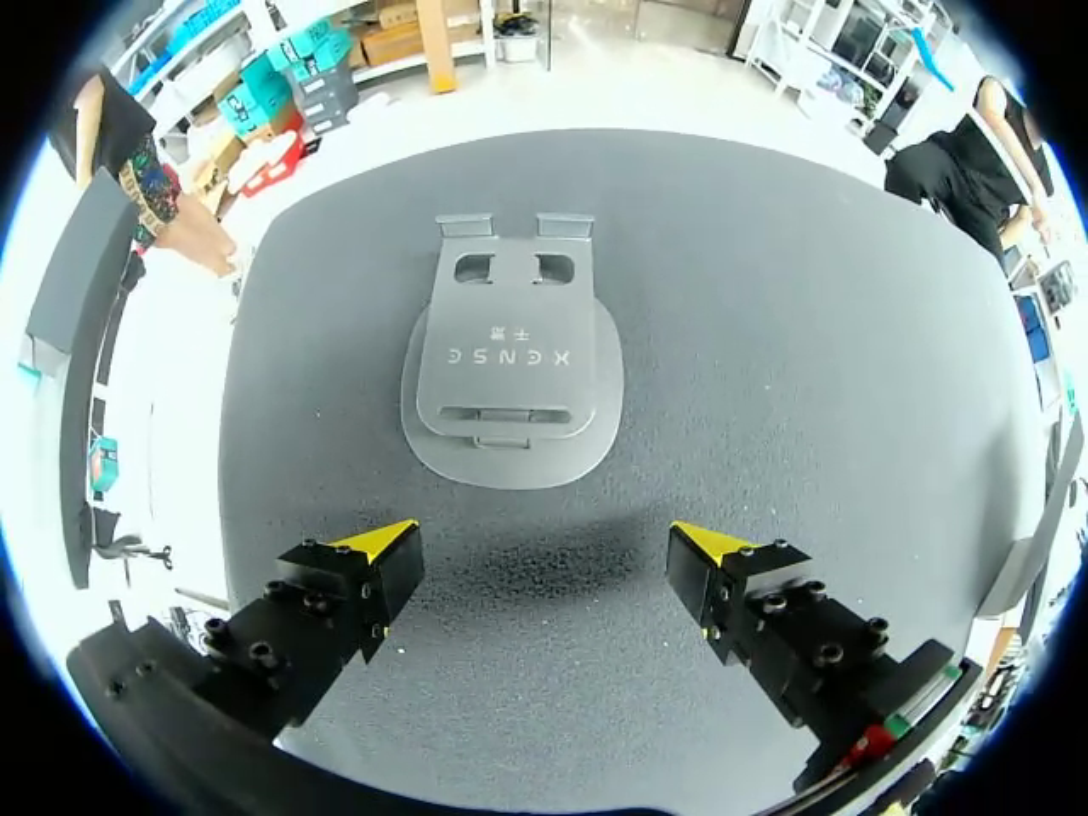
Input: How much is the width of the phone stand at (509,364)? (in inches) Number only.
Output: 3.2
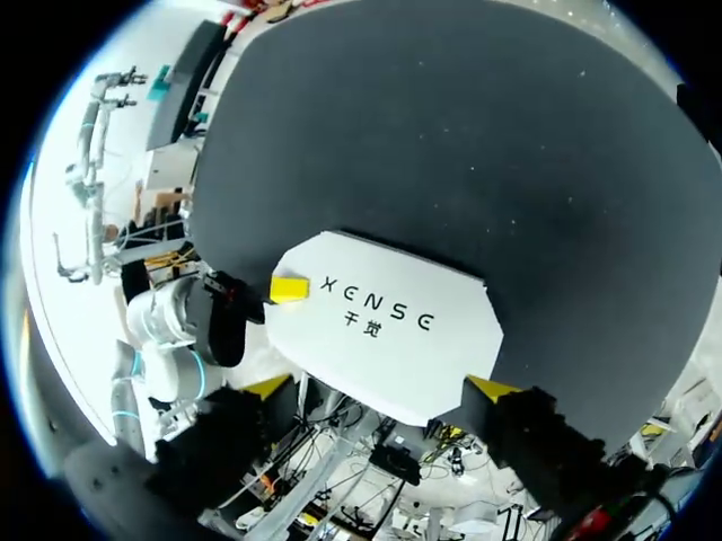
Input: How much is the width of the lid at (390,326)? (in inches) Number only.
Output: 6.3
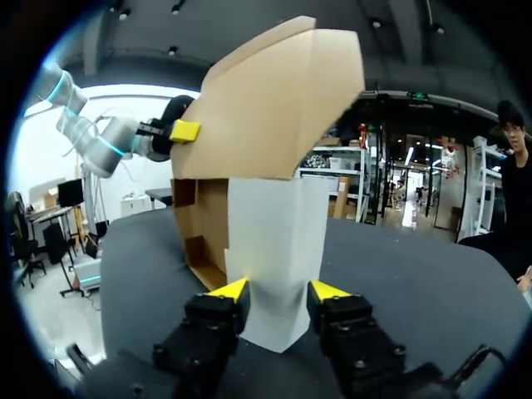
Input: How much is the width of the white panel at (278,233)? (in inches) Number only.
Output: 2.5
